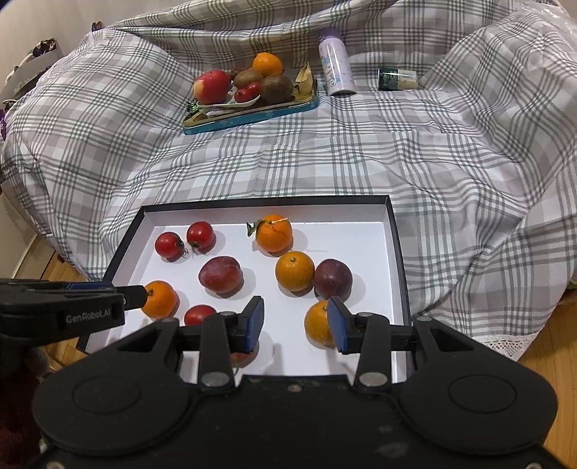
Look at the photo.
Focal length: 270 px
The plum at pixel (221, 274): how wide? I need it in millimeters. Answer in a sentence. To grasp the plum at pixel (221, 274), the gripper must open about 45mm.
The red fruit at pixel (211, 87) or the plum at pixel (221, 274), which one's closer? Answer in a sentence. The nearer to the camera, of the plum at pixel (221, 274) and the red fruit at pixel (211, 87), is the plum.
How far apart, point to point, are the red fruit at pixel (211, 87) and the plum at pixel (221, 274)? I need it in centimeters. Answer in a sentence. The vector from the red fruit at pixel (211, 87) to the plum at pixel (221, 274) has a length of 40.7cm.
